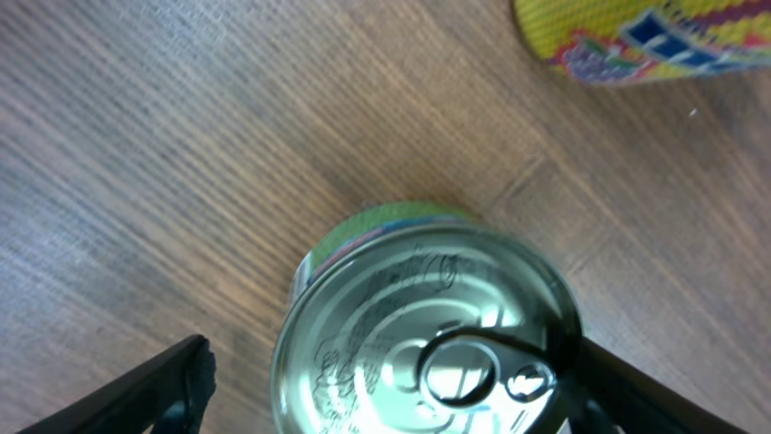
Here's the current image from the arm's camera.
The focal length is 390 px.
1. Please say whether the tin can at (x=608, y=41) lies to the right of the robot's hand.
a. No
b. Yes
b
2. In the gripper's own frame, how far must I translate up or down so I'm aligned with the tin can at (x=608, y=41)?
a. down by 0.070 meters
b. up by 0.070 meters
b
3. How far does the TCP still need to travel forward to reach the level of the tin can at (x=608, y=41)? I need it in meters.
0.017 meters.
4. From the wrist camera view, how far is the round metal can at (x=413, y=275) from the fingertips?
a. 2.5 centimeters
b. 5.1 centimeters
a
